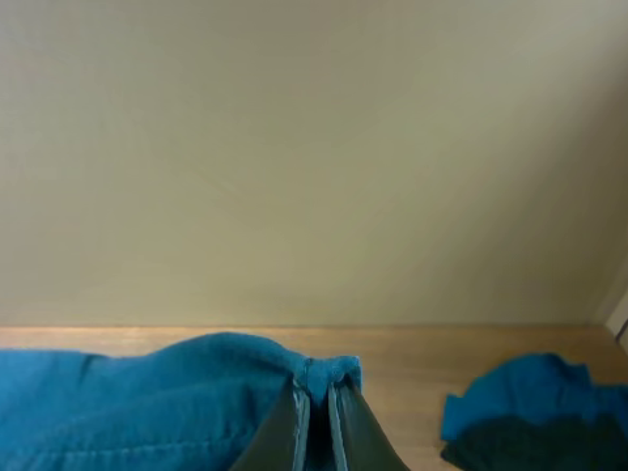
I need the actual distance from the spot at pixel (x=270, y=121) to the spot at pixel (x=558, y=196), not the on-screen one. Use centimeters.
around 45 cm
ok so the spot at pixel (x=616, y=389) and the spot at pixel (x=270, y=121), which one is further away from the camera in this shot
the spot at pixel (x=616, y=389)
Can you estimate how far the spot at pixel (x=480, y=399) is from the spot at pixel (x=297, y=225)? Use centimeters.
around 41 cm
